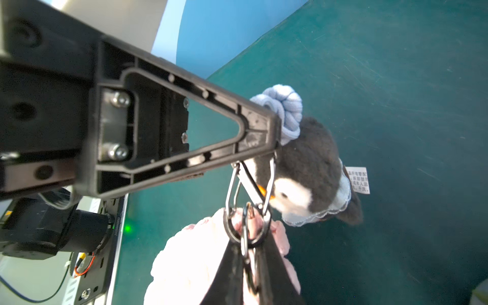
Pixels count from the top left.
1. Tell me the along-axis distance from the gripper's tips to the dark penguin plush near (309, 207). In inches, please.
Approx. 1.2 in
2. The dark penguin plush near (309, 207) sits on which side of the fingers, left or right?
Right
